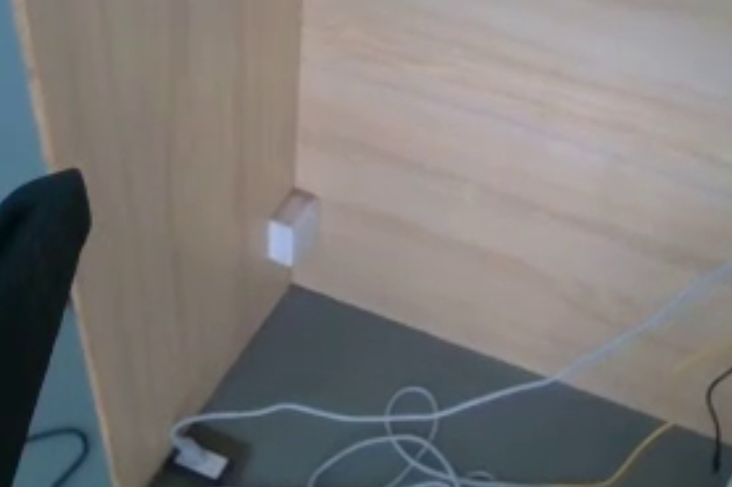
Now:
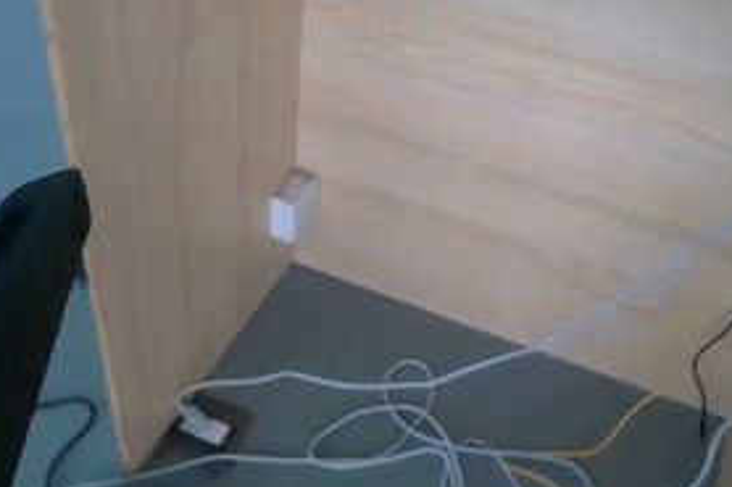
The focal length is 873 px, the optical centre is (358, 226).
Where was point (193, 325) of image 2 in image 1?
[189, 355]
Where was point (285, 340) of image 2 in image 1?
[285, 368]
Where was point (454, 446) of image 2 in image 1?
[459, 479]
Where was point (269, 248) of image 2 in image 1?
[268, 272]
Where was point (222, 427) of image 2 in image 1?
[219, 460]
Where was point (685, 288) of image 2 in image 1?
[700, 317]
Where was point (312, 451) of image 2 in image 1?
[312, 485]
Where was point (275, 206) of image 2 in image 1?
[273, 229]
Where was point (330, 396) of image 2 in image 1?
[331, 428]
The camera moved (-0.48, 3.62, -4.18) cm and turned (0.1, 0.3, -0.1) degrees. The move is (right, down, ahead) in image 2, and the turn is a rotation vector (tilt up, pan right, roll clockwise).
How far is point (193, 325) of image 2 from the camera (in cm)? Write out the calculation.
Same point in image 1: (189, 355)
Lens distortion: small
Corrected for the turn = (189, 355) rotated by (-0.1, -0.3, 0.1) degrees = (184, 356)
Shift in y = 356 − 325 = 31 px
Pixels from centre = 356 − 226 = 130 px
Depth = (focal length × move down − pixels from centre × move ahead) ÷ shift = (873 × 3.62 − 130 × (-4.18)) ÷ 31 = (3160.26 − (-543.4)) ÷ 31 = 3703.66 ÷ 31 = 119.5 cm
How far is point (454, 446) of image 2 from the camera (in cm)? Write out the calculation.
Same point in image 1: (459, 479)
Lens distortion: small
Corrected for the turn = (459, 479) rotated by (-0.1, -0.3, 0.1) degrees = (454, 481)
Shift in y = 481 − 446 = 35 px
Pixels from centre = 481 − 226 = 255 px
Depth = (focal length × move down − pixels from centre × move ahead) ÷ shift = (873 × 3.62 − 255 × (-4.18)) ÷ 35 = (3160.26 − (-1065.9)) ÷ 35 = 4226.16 ÷ 35 = 120.7 cm
